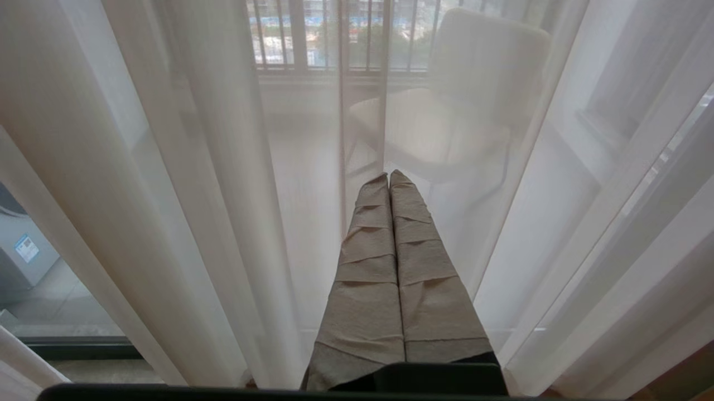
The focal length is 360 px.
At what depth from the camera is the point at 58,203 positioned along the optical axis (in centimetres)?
47.4

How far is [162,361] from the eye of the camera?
77.0 cm

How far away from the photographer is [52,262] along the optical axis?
4.498 ft

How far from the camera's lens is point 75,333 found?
1188 millimetres

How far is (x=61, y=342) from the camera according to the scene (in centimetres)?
115.0

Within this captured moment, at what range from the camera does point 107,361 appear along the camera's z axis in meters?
1.17

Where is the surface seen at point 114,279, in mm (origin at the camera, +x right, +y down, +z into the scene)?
(-409, 120, 589)

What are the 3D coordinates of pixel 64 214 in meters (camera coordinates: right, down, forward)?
(-0.406, 0.009, 0.485)

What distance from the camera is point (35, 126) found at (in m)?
0.41

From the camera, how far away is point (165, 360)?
0.77m

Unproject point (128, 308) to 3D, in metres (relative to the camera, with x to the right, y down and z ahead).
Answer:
(-0.417, 0.181, 0.637)

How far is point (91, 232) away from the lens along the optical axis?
522 millimetres

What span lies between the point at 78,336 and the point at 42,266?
1.183ft
